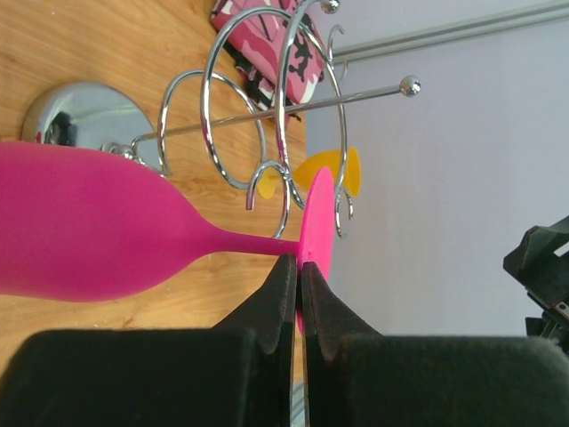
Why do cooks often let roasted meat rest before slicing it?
Resting helps the meat keep more of its juices when it is cut.
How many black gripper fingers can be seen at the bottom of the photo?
There are two black gripper fingers.
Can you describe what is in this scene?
A black gripper is at the bottom of the view, with a bright pink stemmed object that looks like a plastic wine glass right in front of it. Behind it is a shiny metal rack with curved hooks, along with something yellow and a folded patterned cloth. The surface is light wood, and a pale plain area fills the right side.
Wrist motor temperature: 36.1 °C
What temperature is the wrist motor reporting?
The wrist motor is reporting 36.1 °C.
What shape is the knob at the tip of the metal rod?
A round ball
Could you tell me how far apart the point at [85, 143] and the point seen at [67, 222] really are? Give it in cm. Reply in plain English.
The 3D distance between the point at [85, 143] and the point seen at [67, 222] comes to 21.8 centimetres.
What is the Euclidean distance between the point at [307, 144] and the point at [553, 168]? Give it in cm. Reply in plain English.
The point at [307, 144] and the point at [553, 168] sit about 52.9 centimetres from each other.
